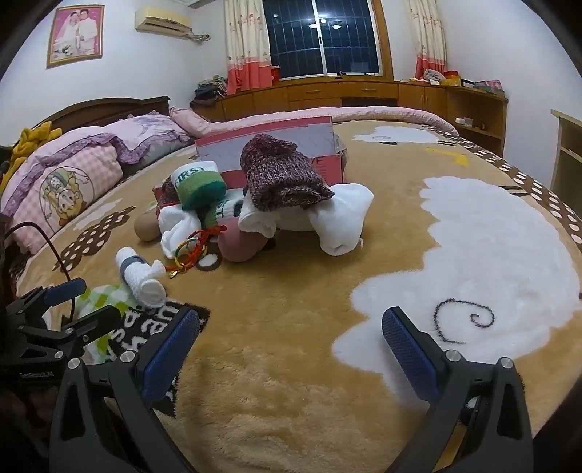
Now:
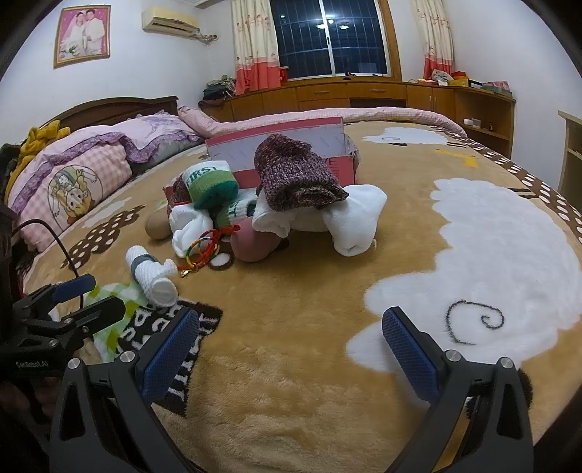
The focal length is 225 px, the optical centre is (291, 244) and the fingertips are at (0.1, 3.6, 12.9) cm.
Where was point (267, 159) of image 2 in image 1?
[253, 160]
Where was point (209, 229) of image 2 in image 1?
[197, 230]
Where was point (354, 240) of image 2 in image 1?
[340, 239]
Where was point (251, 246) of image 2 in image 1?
[237, 246]
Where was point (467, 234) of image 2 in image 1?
[456, 232]
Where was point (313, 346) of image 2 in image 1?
[299, 346]
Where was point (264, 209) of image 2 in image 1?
[250, 209]
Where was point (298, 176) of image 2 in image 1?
[282, 175]
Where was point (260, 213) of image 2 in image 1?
[246, 213]
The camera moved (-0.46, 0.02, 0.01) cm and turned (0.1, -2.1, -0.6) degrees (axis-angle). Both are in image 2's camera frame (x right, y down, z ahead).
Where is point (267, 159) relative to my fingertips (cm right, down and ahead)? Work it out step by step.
Same point in image 1: (253, 160)
Lens distortion: small
Without the rotation = (253, 160) rotated by (-0.1, 2.1, 0.6) degrees = (262, 161)
Parallax in x = 262 - 267 = -5 px, too small to triangulate
Depth by eye ≈ 16.0 cm
Right of the camera ≈ -1.7 cm
Down from the camera ≈ -6.3 cm
Offset = (right, down, depth) - fingertips = (-1.7, -6.3, 16.0) - (0.1, 3.6, 12.9) = (-1.8, -9.9, 3.1) cm
Between the fingers? no
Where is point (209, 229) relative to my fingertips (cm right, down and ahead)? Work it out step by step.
Same point in image 1: (197, 230)
Lens distortion: small
Without the rotation = (197, 230) rotated by (-0.1, 2.1, 0.6) degrees = (207, 230)
Parallax in x = 207 - 209 = -2 px, too small to triangulate
Depth by eye ≈ 22.0 cm
Right of the camera ≈ -8.4 cm
Down from the camera ≈ -1.5 cm
Offset = (right, down, depth) - fingertips = (-8.4, -1.5, 22.0) - (0.1, 3.6, 12.9) = (-8.5, -5.1, 9.1) cm
Between the fingers? no
